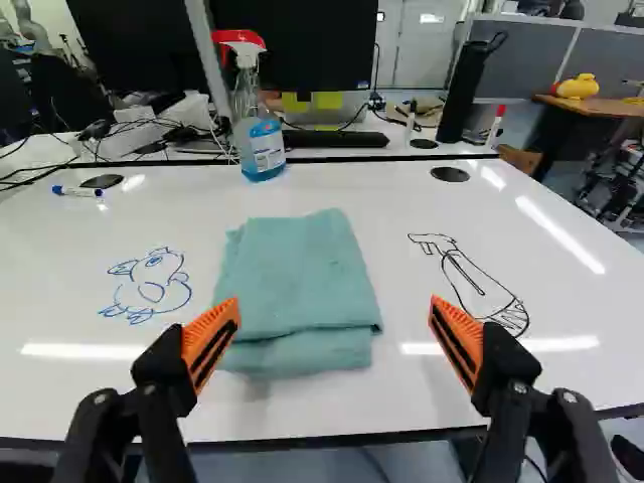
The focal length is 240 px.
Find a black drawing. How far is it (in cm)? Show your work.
Location: (478, 287)
Edges: (415, 234), (523, 332)
Apparent size = sqrt((523 - 415)^2 + (332 - 234)^2) = 146 px
Physical size: about 19.2 cm
Depth = focal length * physical size / apparent size = 240 * 19.2 / 146 = 31.6 cm
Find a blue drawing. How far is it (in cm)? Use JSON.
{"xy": [152, 292], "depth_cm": 30.5}
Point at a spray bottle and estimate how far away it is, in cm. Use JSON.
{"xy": [264, 115], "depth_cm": 50.2}
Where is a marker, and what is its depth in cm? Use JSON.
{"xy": [79, 192], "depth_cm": 50.2}
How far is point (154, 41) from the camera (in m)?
0.511
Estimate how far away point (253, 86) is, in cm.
47.2
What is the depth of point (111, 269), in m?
0.339
